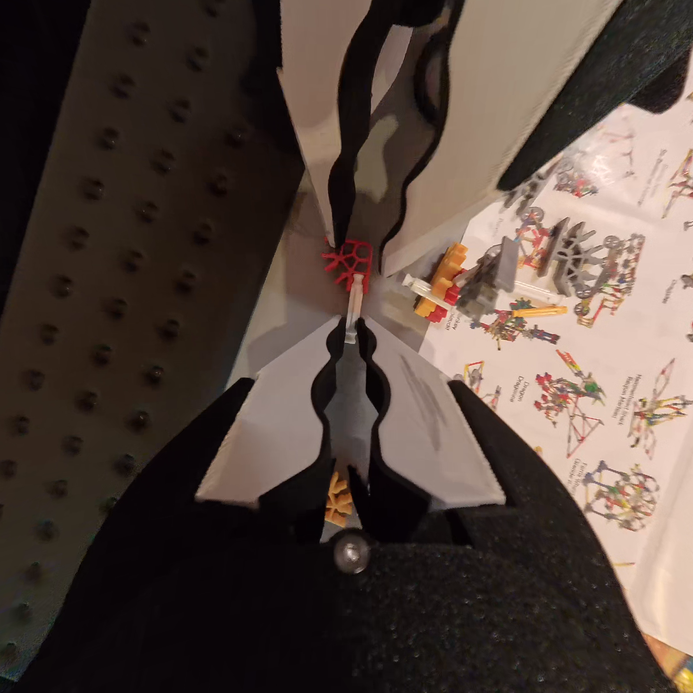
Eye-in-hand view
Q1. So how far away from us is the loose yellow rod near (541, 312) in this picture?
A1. 15.5 cm

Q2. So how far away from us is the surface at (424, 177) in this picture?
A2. 8.9 cm

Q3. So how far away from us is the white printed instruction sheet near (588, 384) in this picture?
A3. 15.5 cm

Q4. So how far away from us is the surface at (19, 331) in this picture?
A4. 13.9 cm

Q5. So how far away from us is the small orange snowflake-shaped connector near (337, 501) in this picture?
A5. 16.1 cm

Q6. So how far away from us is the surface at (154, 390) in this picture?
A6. 14.2 cm

